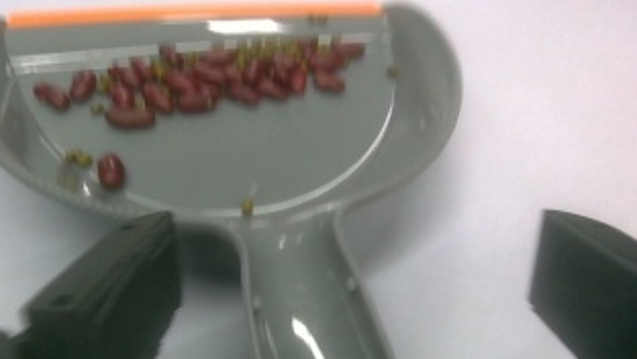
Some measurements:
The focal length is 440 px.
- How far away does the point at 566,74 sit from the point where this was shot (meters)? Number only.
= 0.248
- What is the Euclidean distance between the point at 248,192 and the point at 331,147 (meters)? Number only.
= 0.042
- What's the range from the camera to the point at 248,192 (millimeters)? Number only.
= 163
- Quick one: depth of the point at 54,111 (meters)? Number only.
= 0.172
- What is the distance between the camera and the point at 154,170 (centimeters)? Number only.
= 16.3
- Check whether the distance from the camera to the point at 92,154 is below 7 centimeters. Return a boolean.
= false
